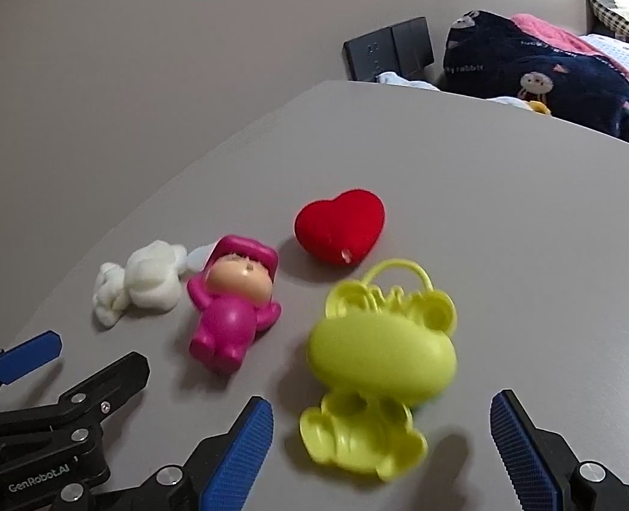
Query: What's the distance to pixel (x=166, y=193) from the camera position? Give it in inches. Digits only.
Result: 13.4
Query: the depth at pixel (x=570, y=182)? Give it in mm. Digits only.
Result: 189
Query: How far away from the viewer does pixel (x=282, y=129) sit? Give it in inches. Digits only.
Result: 14.0
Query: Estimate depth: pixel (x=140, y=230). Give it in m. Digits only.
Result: 0.308
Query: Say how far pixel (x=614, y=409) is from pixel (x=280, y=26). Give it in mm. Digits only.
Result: 450
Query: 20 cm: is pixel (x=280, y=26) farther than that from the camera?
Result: Yep.
